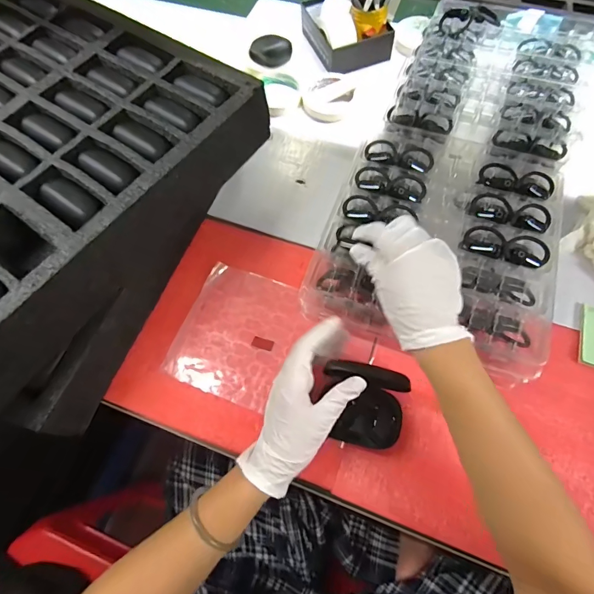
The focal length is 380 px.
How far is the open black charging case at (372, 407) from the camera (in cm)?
39.6
